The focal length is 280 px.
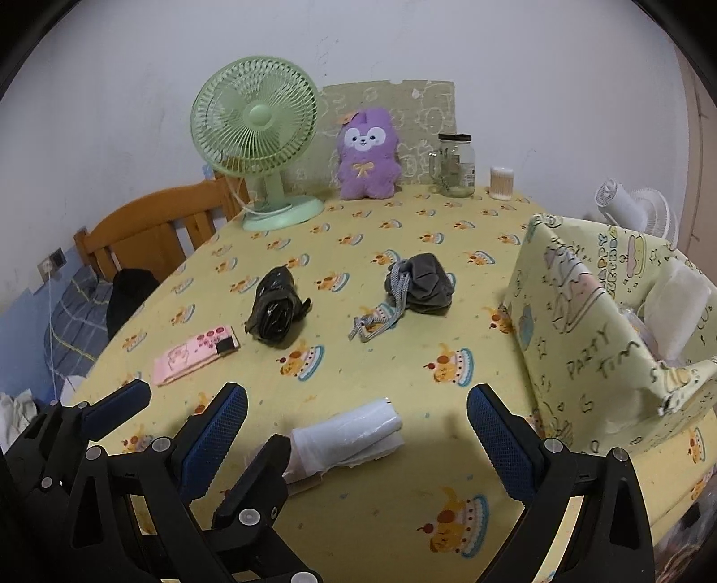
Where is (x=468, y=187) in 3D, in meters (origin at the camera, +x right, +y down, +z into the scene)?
(0.241, -0.260, 0.517)

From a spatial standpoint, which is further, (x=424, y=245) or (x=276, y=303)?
(x=424, y=245)

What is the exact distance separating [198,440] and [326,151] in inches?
26.91

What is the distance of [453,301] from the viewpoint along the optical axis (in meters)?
0.255

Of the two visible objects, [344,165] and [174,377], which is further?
[344,165]

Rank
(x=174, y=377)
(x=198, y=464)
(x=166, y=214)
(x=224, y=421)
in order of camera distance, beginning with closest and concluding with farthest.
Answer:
(x=198, y=464)
(x=224, y=421)
(x=174, y=377)
(x=166, y=214)

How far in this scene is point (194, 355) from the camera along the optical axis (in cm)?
21.8

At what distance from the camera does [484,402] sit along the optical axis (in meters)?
0.095

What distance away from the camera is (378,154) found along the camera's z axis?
0.510 m

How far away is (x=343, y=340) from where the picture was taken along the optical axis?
0.230m

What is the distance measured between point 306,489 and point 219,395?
0.269ft

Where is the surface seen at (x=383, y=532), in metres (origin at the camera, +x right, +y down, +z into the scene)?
(0.014, 0.115, 0.108)

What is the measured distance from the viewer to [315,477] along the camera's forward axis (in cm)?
13.7

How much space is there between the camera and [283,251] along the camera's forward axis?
391 mm

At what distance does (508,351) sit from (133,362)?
14.61 inches

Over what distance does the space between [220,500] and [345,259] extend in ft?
0.962

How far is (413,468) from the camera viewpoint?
0.137 meters
